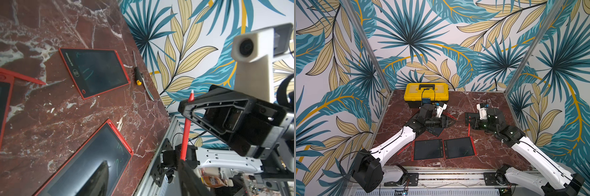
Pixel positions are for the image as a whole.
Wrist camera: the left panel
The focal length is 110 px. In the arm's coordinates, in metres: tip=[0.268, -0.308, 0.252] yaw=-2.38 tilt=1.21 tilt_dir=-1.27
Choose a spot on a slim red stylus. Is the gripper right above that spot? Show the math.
Slim red stylus: pixel (186, 138)
Spot straight below the gripper: (53, 167)
Error right in the picture: about 0.094 m
Error up in the picture: about 0.035 m
Picture right, in the arm's axes = (cos(yaw), sin(yaw)) = (cos(-2.38), sin(-2.38)) = (-0.724, -0.690)
Picture up, in the arm's axes = (-sin(yaw), cos(yaw)) = (0.690, -0.724)
Move = error right * picture right + error up * picture up = 0.094 * (-0.724, -0.690) + 0.035 * (0.690, -0.724) = (-0.044, -0.090) m
New position = tip + move = (0.268, -0.308) + (-0.044, -0.090) = (0.224, -0.398) m
Length of the move = sqrt((-0.044)^2 + (-0.090)^2) = 0.100 m
Lined up (within 0.02 m)? 0.100 >= 0.02, so no
